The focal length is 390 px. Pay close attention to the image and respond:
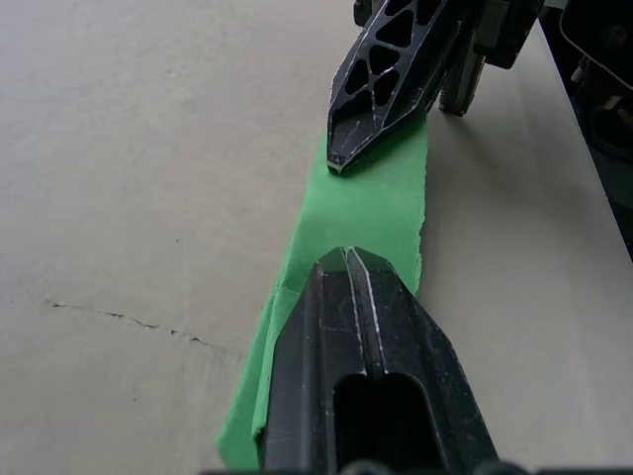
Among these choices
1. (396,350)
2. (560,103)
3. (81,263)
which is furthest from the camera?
(560,103)

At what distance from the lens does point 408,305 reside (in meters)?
0.07

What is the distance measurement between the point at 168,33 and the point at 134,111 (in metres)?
0.04

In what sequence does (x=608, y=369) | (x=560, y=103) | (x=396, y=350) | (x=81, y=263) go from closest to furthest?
(x=396, y=350), (x=81, y=263), (x=608, y=369), (x=560, y=103)

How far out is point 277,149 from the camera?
126 mm

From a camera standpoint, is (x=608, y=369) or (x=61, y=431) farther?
(x=608, y=369)

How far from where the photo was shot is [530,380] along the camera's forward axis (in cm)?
10.9

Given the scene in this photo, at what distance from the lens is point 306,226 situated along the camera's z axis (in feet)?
0.36

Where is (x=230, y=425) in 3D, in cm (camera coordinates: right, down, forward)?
(-1.8, 3.8, 7.9)

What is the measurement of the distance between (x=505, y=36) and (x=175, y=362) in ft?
0.45

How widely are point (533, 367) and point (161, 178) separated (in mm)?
118

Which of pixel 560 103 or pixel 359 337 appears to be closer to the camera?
pixel 359 337

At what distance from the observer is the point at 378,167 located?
0.388ft

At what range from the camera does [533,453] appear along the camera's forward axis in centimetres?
9.8

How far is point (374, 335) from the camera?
0.203ft

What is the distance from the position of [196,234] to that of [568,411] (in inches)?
4.46

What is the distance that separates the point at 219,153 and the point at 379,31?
6.2 cm

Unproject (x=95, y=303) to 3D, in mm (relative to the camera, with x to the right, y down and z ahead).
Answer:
(-48, 15, 84)

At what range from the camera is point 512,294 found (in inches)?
4.87

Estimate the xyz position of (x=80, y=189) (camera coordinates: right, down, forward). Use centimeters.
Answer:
(-5.9, -1.2, 9.7)

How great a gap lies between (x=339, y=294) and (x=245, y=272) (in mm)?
36

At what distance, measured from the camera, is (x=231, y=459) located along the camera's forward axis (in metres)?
0.08

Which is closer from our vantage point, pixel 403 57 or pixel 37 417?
pixel 37 417
